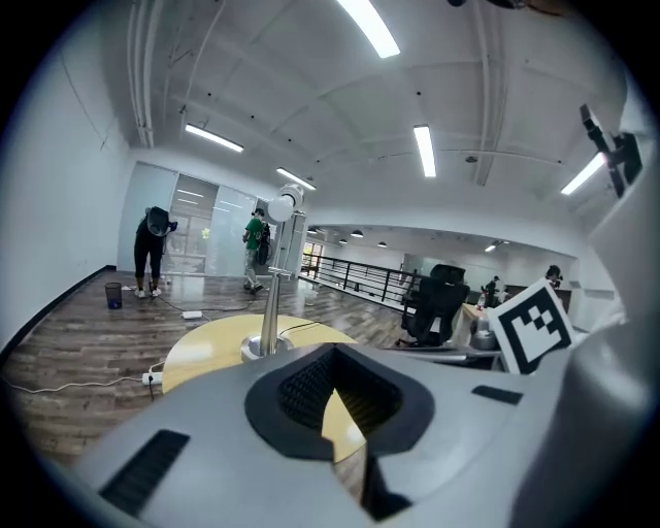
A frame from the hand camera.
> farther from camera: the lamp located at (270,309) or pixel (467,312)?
pixel (467,312)
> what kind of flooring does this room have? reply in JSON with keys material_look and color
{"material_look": "wood planks", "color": "grayish brown"}
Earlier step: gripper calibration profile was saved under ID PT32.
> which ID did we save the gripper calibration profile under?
The gripper calibration profile was saved under ID PT32.
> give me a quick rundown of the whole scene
It's a large indoor space with white walls, a high white ceiling and long strip lights. A yellow round-edged table with a metal stand on it sits just past the gripper, with a black office chair and a black-and-white marker off to the right. Two people are standing in the back left near some glass panels, and a black railing runs along the back.
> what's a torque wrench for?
It tightens a bolt or nut to a specific torque so it's neither too loose nor overtightened.
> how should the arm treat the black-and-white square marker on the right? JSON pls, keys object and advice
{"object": "black-and-white square marker", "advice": "Avoid bumping, bending or covering it, and keep its printed face clean so cameras can read it."}
